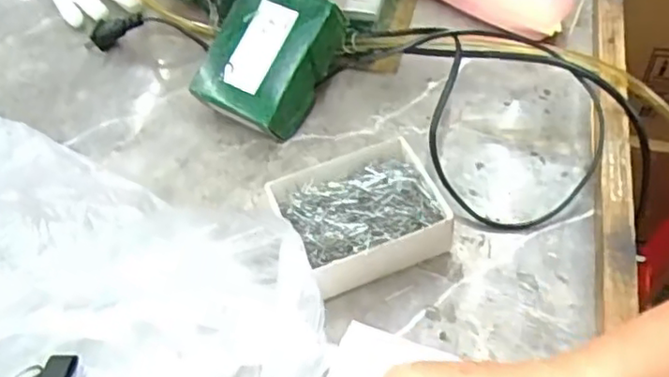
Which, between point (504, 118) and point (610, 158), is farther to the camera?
point (504, 118)

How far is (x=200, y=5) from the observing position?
23.37 inches

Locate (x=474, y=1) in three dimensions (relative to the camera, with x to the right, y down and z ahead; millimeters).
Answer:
(119, -159, 554)

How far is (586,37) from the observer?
1.833 feet

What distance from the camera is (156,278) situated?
409 millimetres

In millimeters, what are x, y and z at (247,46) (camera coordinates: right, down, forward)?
(-65, -107, 492)

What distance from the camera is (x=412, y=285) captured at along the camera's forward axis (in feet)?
1.380

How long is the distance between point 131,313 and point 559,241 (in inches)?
10.96

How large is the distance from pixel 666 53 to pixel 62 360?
2.377 feet

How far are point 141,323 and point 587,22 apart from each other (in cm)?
43.5

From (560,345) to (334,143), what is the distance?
8.64 inches

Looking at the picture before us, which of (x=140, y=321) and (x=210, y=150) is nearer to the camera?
(x=140, y=321)

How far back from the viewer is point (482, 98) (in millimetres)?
519

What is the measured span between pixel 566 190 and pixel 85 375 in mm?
334

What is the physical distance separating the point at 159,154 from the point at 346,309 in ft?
0.660

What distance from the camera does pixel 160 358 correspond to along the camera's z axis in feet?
1.276

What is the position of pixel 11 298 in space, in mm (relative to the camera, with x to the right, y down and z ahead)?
(-199, 68, 403)

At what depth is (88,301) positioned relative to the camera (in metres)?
0.403

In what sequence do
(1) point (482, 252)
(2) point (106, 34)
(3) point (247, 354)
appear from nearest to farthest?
1. (3) point (247, 354)
2. (1) point (482, 252)
3. (2) point (106, 34)

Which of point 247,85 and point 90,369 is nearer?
point 90,369

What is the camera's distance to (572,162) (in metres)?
0.473

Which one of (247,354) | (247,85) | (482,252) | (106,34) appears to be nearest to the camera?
(247,354)

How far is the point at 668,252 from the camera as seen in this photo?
0.837m
